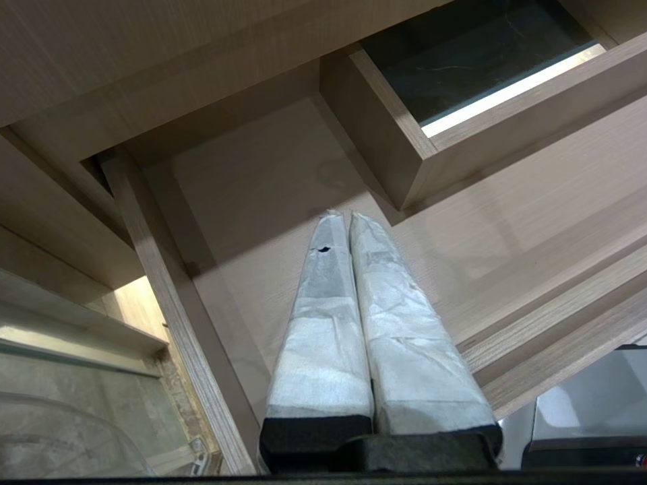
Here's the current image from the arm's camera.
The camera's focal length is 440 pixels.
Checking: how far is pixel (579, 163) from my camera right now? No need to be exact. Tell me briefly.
Looking through the camera, pixel (579, 163) is about 56 centimeters away.

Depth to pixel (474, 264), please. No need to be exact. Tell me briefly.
The scene depth at pixel (474, 264) is 51 centimeters.

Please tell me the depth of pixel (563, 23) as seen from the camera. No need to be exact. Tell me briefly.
Pixel (563, 23) sits 69 centimeters from the camera.

